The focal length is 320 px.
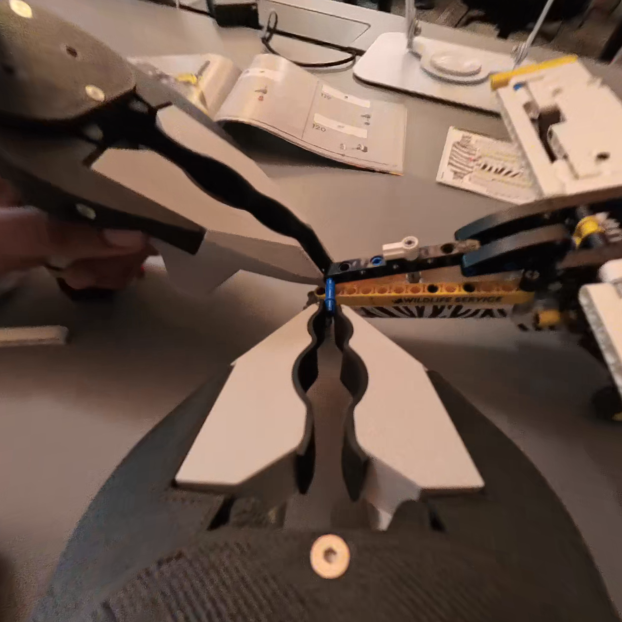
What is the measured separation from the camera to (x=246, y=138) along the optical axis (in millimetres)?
322

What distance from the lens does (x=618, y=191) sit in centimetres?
13.1

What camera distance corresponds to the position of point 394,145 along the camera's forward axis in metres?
0.319

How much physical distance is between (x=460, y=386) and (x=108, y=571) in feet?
0.575

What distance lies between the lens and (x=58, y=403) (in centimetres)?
17.3

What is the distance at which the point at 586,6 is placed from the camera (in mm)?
1460

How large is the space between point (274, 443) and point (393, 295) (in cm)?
10.3

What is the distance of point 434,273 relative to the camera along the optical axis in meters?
0.153

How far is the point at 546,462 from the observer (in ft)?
0.506

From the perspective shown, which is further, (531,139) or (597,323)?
(531,139)

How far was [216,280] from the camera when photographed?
16.4 centimetres

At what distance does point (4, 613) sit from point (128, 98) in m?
0.209

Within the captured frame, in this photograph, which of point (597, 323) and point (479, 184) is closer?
point (597, 323)

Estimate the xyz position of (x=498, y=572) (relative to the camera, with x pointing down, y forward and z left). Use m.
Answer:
(0.039, 0.043, -0.028)

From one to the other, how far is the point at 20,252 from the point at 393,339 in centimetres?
18.5

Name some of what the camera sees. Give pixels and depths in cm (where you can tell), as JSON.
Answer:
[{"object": "small blue pin", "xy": [329, 295]}, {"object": "open booklet", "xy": [310, 117], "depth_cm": 32.0}]

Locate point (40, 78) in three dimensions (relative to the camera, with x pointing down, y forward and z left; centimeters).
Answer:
(-7.7, 12.2, 9.0)

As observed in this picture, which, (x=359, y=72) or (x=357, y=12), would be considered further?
(x=357, y=12)
